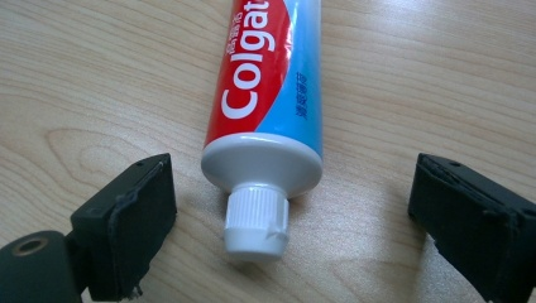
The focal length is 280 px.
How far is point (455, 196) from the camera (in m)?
0.067
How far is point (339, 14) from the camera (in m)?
0.152
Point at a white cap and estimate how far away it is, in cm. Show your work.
Position in the image: (258, 220)
Edge pixels: (255, 261), (257, 185)
Apparent size = √((257 − 255)² + (261 − 185)²) = 76 px
Real size ≈ 2.0 cm
Depth = focal length × real size / apparent size = 280 × 2.0 / 76 = 7.4 cm
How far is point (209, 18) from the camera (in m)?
0.152
